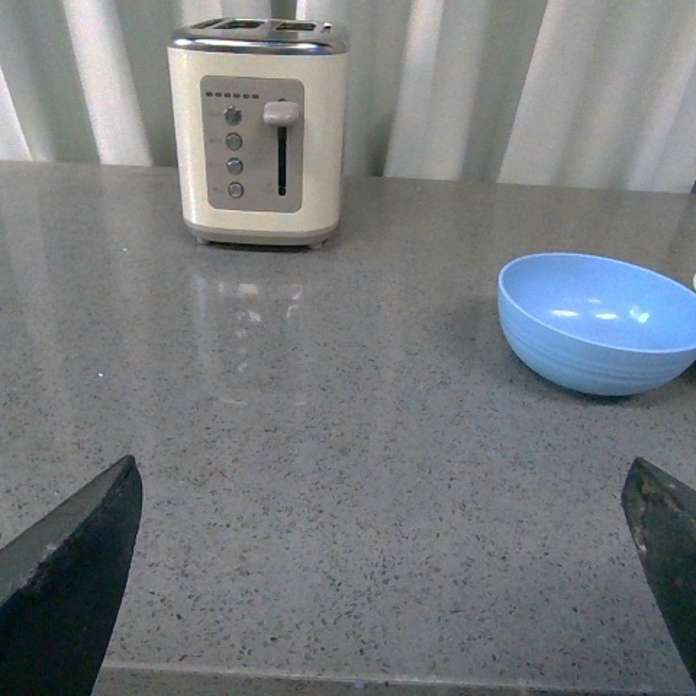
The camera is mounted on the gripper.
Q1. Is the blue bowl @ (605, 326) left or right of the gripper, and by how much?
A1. Right by 198 millimetres.

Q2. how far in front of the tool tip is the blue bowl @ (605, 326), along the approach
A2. 297 millimetres.

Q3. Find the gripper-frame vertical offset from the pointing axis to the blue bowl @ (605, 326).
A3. Down by 122 millimetres.

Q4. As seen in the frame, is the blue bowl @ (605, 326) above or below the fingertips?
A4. Above.

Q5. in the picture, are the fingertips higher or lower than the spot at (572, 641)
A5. Higher.

